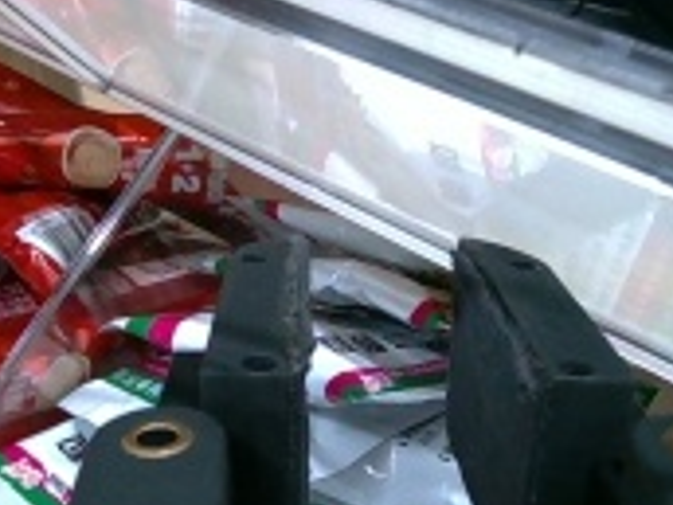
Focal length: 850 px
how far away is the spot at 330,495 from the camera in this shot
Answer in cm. Around 16.0 centimetres.
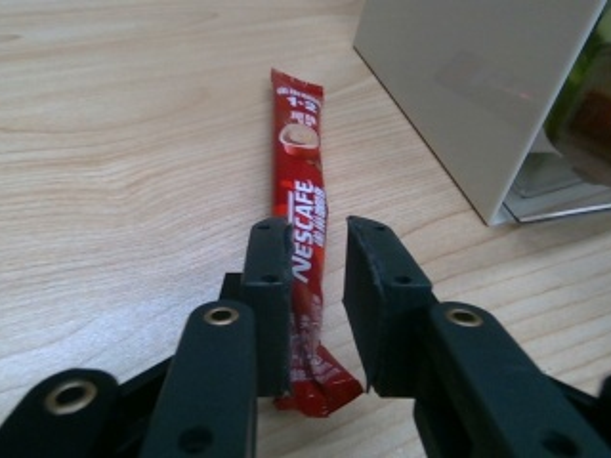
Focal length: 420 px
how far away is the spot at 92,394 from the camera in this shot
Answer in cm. Around 5.4 centimetres.
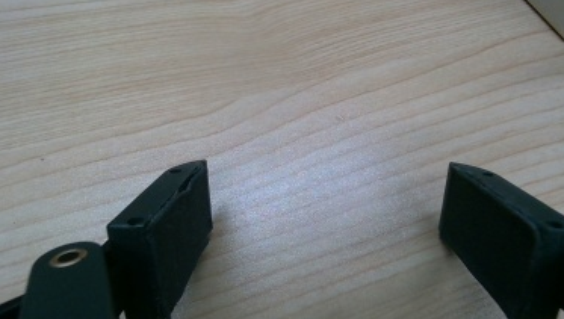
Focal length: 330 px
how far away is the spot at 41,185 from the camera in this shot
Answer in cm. Around 11.5 centimetres.
